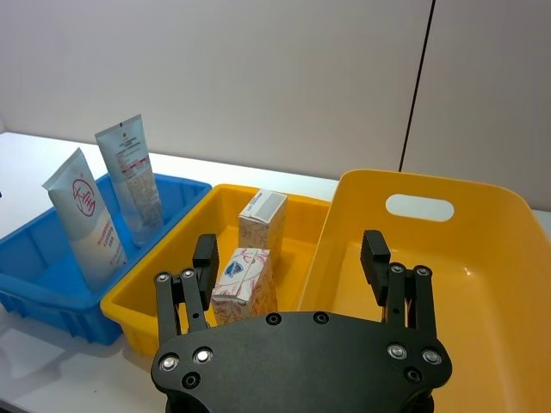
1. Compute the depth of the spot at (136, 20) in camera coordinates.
56.2 cm.
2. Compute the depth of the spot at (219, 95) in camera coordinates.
59.4 cm.
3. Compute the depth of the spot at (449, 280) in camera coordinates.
41.8 cm.
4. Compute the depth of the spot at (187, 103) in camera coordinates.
62.7 cm.
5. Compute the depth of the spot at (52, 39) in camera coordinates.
63.5 cm.
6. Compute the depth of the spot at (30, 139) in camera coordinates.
76.9 cm.
